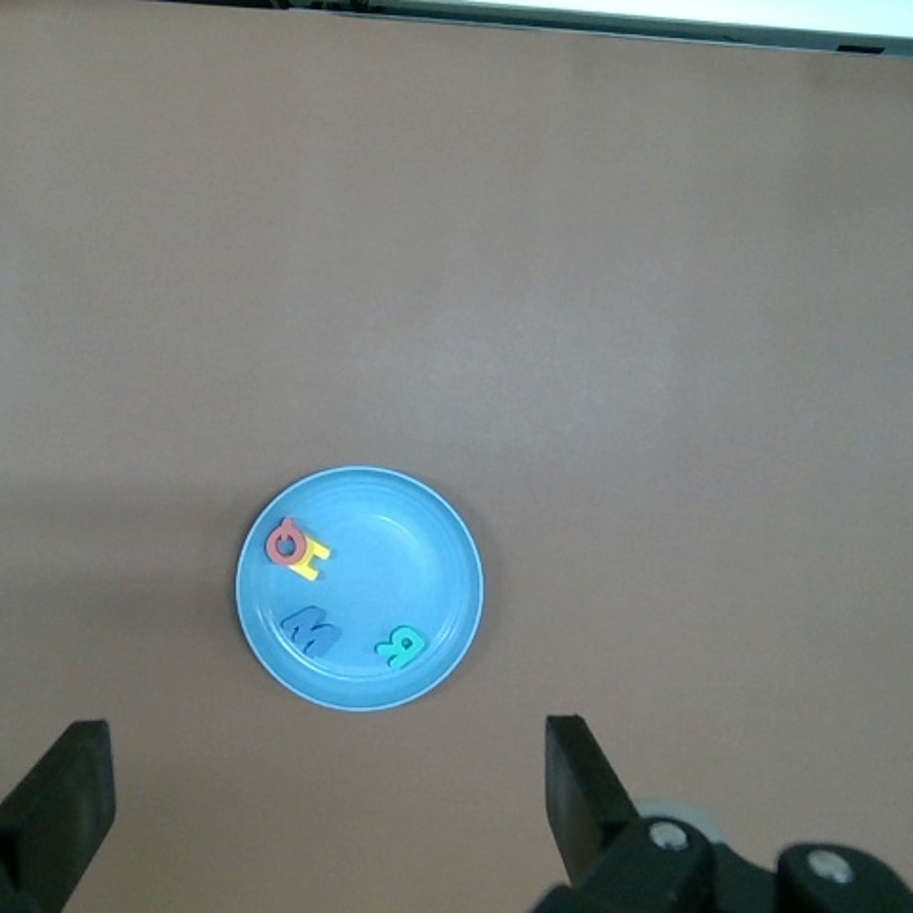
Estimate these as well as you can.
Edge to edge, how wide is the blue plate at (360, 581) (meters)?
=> 0.197 m
